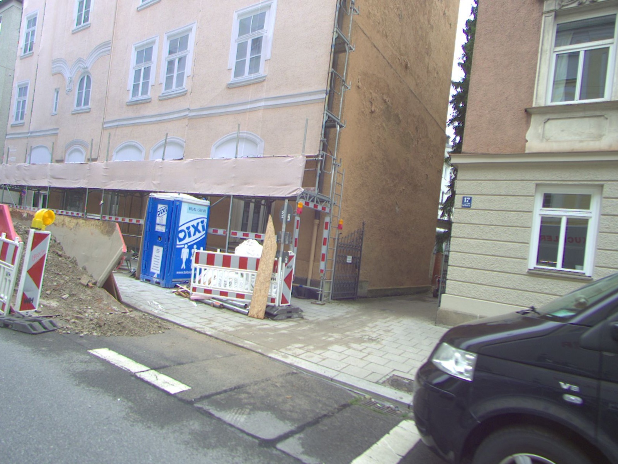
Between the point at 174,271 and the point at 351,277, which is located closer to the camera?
the point at 174,271

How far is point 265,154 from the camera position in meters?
10.4

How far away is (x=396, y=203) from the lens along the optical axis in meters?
14.5

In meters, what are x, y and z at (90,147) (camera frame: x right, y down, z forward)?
(-8.90, -3.31, 15.36)

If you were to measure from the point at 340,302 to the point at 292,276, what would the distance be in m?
3.11

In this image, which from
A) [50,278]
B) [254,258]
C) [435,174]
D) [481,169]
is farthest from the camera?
[435,174]

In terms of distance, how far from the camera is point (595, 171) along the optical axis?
7.66 meters

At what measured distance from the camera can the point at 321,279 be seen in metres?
10.5

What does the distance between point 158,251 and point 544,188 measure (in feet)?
29.5

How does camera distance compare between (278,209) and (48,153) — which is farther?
(48,153)

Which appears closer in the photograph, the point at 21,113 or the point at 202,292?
the point at 202,292

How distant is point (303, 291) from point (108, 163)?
8.24m

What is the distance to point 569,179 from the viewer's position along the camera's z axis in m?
7.87

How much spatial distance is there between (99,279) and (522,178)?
8.85m

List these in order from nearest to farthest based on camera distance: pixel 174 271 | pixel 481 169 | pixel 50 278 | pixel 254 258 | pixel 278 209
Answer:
pixel 50 278 → pixel 254 258 → pixel 481 169 → pixel 174 271 → pixel 278 209

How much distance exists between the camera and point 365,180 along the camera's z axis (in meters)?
12.3

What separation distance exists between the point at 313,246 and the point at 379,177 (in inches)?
154

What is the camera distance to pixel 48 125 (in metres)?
17.5

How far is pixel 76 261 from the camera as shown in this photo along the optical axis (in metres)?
7.71

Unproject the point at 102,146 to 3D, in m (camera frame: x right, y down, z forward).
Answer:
(-8.12, -3.22, 14.86)

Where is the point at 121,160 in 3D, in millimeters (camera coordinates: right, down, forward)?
(-6991, -2541, 14063)

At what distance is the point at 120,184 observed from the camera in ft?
41.8

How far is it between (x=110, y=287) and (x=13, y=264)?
244 cm
